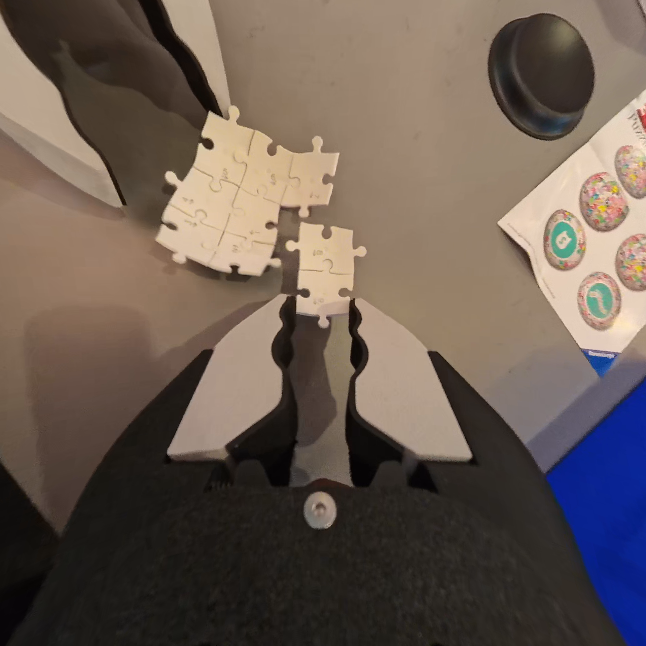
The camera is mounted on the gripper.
the little puzzle chunk @ column 325, row 269 ↔ point column 64, row 460 distance:
160 millimeters
the little puzzle chunk @ column 325, row 269 depth estimate:
146 millimeters
point column 455, row 426 depth value:
69 millimeters
Euclidean point column 594, row 143–point column 455, row 426:
286 millimeters
point column 117, row 330 camera depth:
140 millimeters
camera proximity point column 181, row 338 vs point column 480, row 331:
Point column 181, row 338
viewer distance to point column 594, row 143:
214 millimeters
